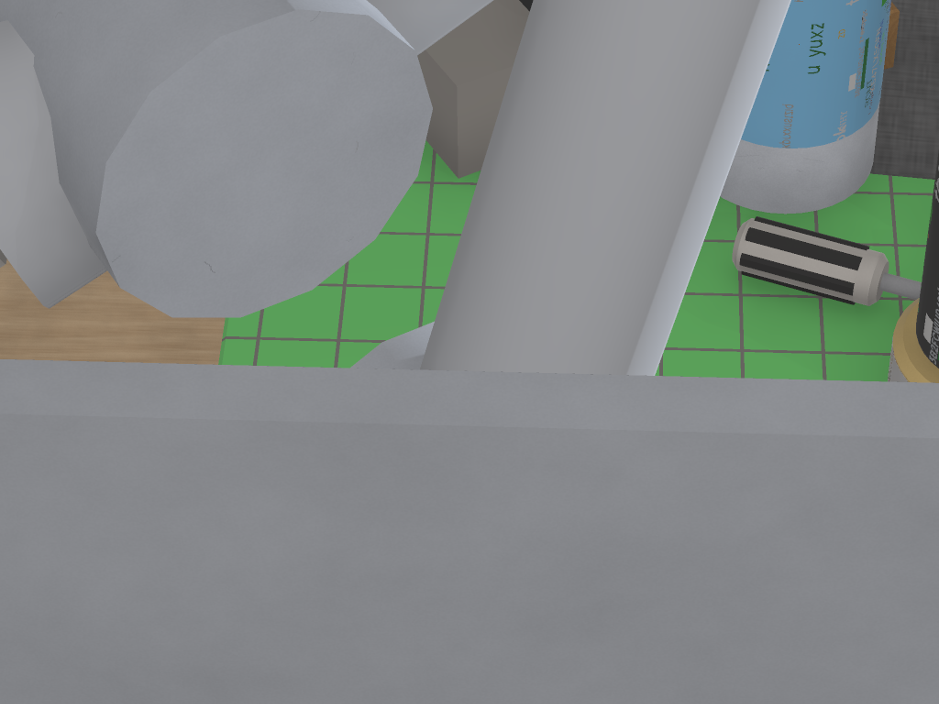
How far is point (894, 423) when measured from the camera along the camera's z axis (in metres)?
0.777

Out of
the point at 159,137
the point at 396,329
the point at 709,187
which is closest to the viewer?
the point at 159,137

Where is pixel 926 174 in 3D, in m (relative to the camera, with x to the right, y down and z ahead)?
(0.215, -0.084, 1.428)

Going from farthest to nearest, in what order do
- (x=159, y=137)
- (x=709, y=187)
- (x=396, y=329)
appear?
(x=396, y=329) > (x=709, y=187) > (x=159, y=137)

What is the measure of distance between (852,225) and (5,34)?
648 mm

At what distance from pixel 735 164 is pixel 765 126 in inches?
1.21

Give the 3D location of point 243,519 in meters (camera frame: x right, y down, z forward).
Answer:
(-0.060, 0.045, 0.807)

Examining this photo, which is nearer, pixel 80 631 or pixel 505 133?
pixel 80 631

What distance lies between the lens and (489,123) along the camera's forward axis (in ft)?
4.644

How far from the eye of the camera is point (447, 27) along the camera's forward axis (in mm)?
867

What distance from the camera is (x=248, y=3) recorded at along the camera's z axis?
2.622ft

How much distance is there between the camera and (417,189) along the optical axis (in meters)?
1.425

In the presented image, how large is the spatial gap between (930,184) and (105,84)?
697 millimetres

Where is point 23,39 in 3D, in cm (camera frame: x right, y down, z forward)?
(-12.2, -8.6, 83.0)

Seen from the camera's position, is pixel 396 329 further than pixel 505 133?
Yes

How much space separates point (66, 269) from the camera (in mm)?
842

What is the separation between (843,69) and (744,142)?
0.198ft

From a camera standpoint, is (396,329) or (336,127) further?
(396,329)

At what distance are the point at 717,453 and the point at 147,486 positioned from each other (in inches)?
5.92

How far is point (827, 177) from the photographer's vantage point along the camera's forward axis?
4.587ft

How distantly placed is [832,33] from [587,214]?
0.390m

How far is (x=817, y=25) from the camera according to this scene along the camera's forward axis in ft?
4.368

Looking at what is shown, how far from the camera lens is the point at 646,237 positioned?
98.6 centimetres
